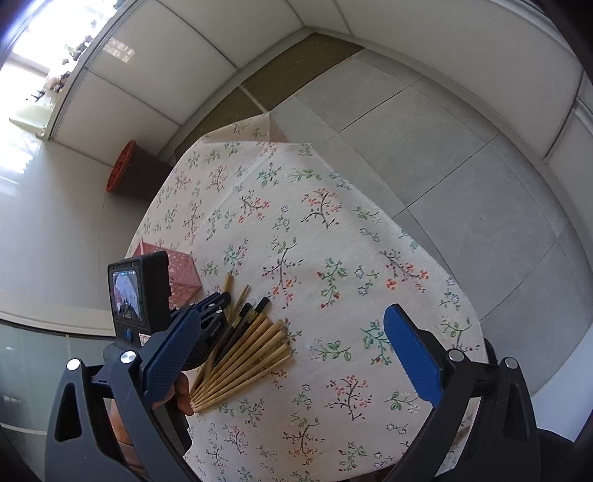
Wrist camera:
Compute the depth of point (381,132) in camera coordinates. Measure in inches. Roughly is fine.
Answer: Roughly 21 inches.
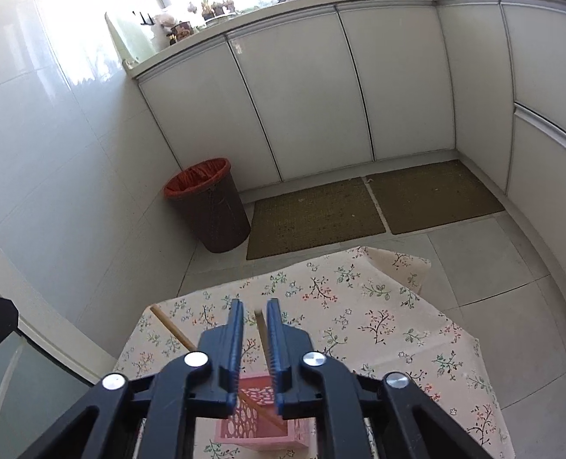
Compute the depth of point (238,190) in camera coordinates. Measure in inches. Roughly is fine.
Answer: Roughly 46 inches.
